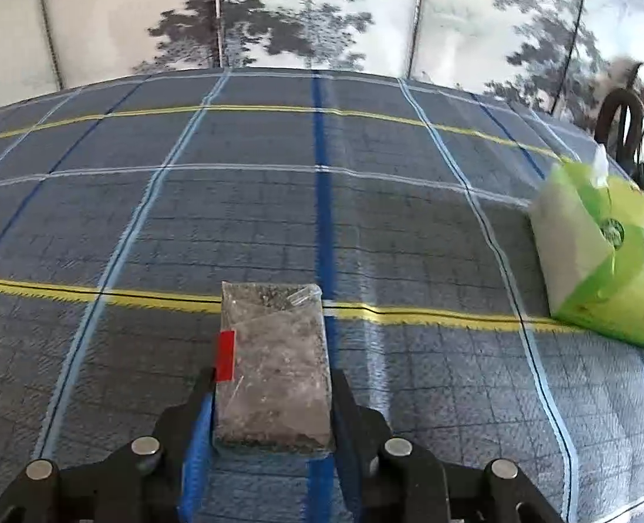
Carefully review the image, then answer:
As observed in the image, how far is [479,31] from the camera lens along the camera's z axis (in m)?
0.754

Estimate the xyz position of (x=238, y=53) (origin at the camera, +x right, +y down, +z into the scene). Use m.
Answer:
(-0.183, -0.506, 0.749)

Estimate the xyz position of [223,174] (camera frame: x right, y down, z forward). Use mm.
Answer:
(-61, -56, 218)

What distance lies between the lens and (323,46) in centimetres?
77.9

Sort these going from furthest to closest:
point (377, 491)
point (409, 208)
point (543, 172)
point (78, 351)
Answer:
point (543, 172) > point (409, 208) > point (78, 351) > point (377, 491)

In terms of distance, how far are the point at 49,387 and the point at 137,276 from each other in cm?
6.8

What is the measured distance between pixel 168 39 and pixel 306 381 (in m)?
0.903

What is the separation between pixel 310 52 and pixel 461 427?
883 millimetres

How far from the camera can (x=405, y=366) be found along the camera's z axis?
0.452ft

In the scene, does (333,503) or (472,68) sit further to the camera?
(472,68)

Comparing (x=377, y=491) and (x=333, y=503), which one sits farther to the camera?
(x=333, y=503)

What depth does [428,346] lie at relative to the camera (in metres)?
0.146

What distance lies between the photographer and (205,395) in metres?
0.090

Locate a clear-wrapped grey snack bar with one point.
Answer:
[275,370]

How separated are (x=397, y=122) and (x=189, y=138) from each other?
0.586 feet

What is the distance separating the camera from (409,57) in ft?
2.739

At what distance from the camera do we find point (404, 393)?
0.424ft

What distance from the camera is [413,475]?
6.5cm
